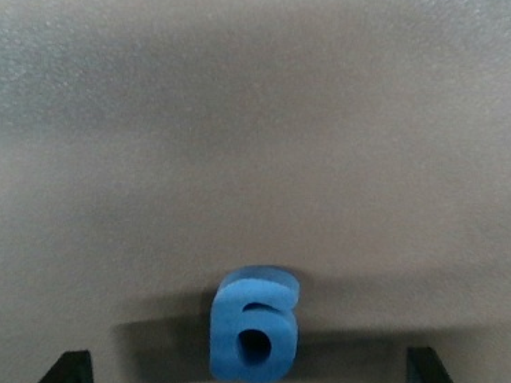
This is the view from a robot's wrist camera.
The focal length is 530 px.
### From the wrist camera's point of view, how high or low is the blue letter seen at 253,327 relative to the gripper's aim? (in inches)
up 0.7 inches

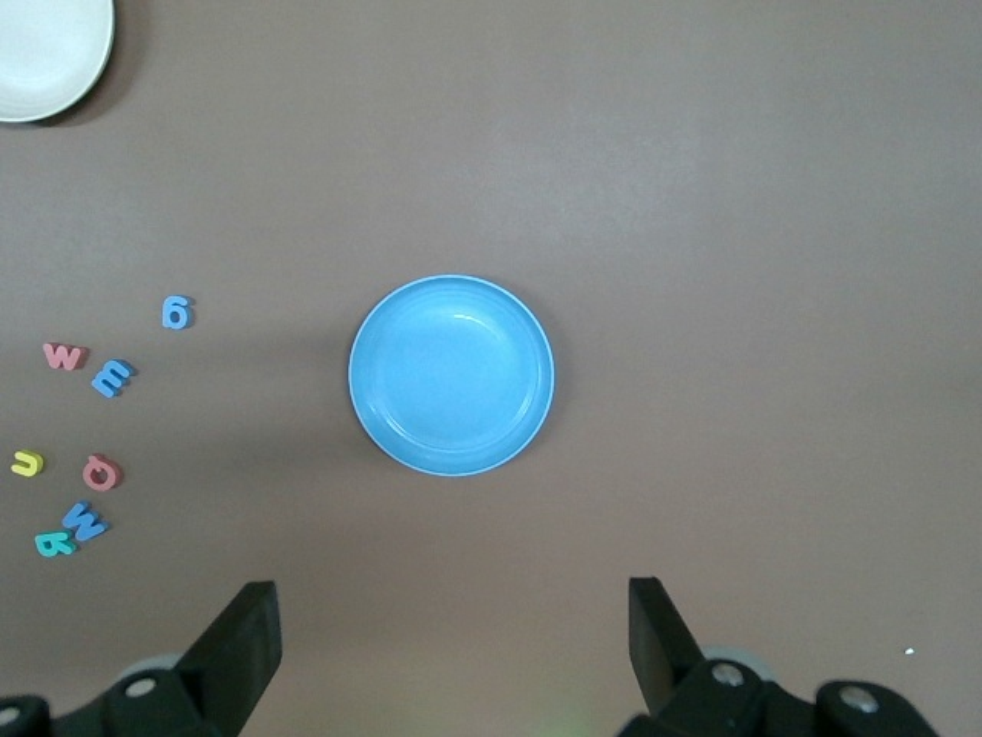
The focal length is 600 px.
### From the wrist camera's point of view, how high or low is the blue plate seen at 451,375 relative to the gripper's aim? (in inches)
up 0.2 inches

